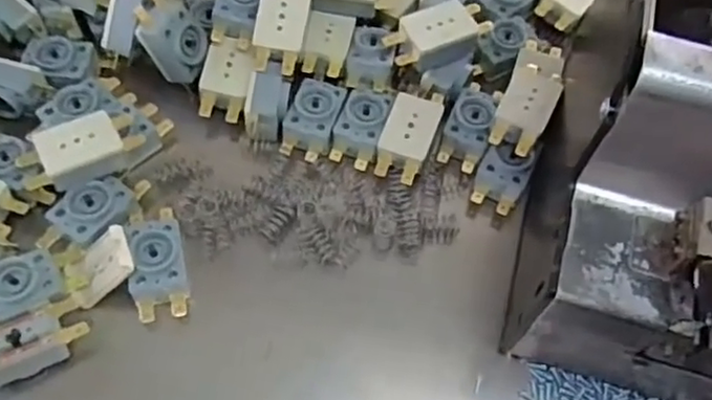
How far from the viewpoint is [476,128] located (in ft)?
1.257

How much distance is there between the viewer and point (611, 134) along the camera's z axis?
0.264 m

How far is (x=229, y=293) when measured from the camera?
13.45 inches

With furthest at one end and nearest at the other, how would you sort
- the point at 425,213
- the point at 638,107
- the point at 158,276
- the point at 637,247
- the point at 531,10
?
the point at 531,10 > the point at 425,213 > the point at 158,276 > the point at 637,247 > the point at 638,107

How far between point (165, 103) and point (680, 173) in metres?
0.274

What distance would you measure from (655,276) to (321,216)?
163 millimetres

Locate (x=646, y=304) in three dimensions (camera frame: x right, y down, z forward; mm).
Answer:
(112, 40, 264)

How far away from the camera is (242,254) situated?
35.0 centimetres

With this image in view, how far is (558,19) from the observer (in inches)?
16.89

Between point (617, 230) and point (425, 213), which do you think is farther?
point (425, 213)

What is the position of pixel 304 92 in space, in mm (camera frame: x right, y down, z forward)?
(-29, -59, 384)

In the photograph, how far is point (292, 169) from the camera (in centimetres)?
37.5

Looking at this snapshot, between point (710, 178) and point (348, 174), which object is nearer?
point (710, 178)

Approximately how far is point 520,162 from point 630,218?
9.2cm

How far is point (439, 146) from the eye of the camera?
384 millimetres

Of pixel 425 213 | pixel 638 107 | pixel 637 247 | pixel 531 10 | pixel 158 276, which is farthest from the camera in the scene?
pixel 531 10

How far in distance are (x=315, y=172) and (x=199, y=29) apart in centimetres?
10.2

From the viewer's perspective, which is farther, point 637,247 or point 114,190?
point 114,190

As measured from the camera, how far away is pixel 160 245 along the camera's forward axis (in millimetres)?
326

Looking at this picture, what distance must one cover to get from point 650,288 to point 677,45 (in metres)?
0.092

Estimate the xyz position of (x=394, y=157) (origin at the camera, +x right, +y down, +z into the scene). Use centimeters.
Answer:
(2.1, -2.3, 37.6)

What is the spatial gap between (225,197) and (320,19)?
0.124m

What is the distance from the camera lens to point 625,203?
0.286 m
